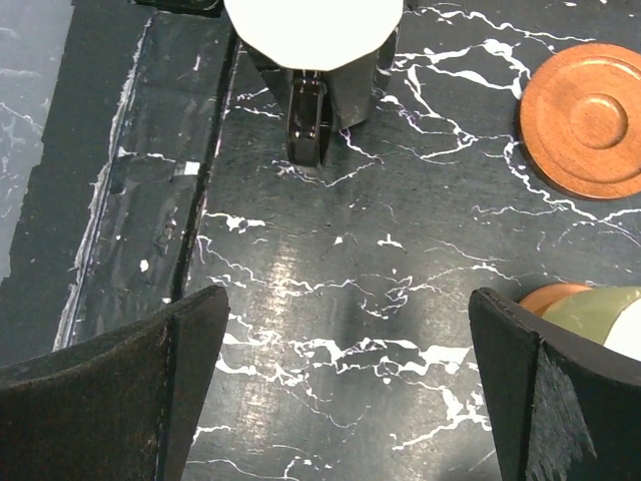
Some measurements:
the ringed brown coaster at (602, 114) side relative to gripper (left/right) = Right
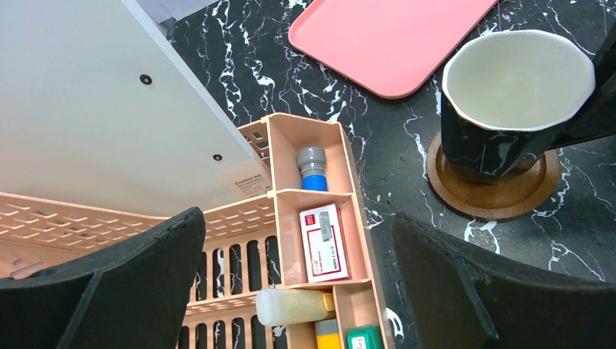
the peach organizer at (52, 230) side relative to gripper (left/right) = Left
